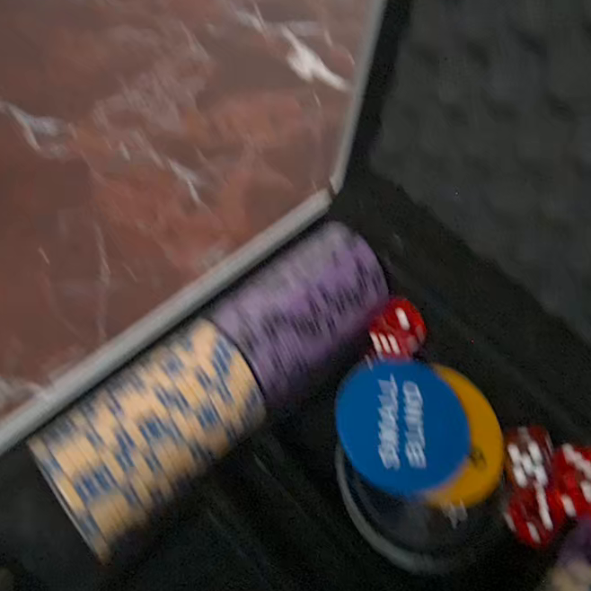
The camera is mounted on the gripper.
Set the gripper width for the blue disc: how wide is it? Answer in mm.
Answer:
48 mm
